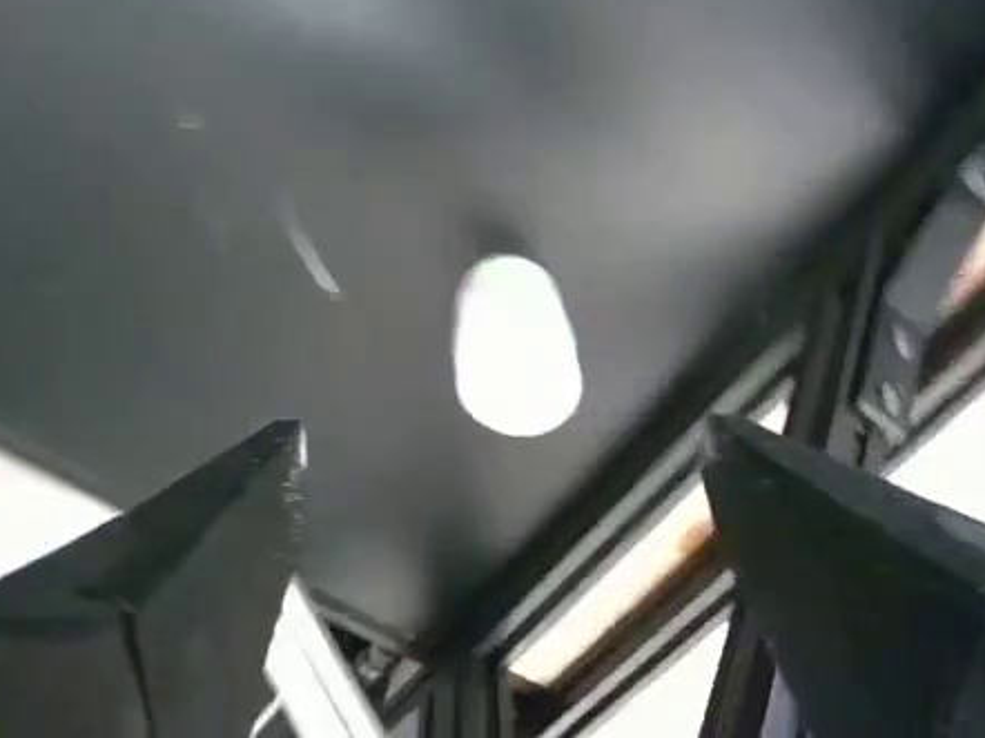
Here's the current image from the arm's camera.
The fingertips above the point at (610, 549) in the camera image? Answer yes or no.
Yes.
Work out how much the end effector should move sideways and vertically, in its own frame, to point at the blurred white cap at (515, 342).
Right 0.008 metres and down 0.020 metres.
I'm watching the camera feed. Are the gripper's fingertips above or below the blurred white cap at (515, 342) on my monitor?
Below.
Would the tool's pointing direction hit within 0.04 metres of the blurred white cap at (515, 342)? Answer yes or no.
Yes.
